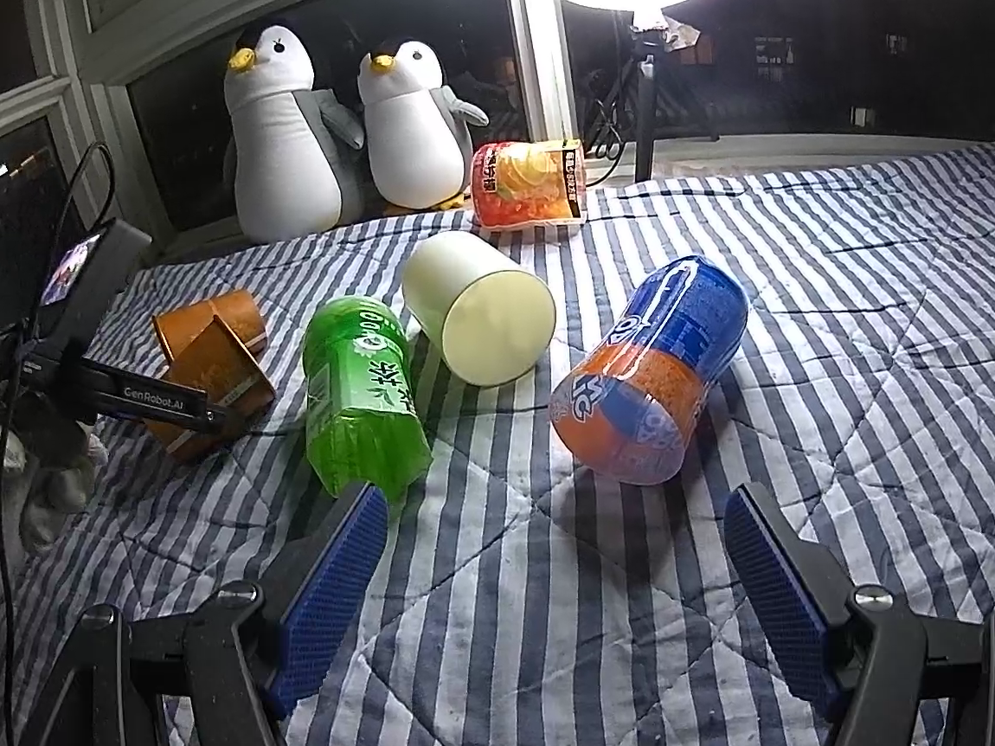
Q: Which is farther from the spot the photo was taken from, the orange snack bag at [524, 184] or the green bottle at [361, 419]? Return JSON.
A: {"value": "orange snack bag"}
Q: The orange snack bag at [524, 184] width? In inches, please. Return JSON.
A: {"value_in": 4.0}
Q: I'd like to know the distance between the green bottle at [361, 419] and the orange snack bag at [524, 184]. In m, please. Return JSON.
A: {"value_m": 0.295}
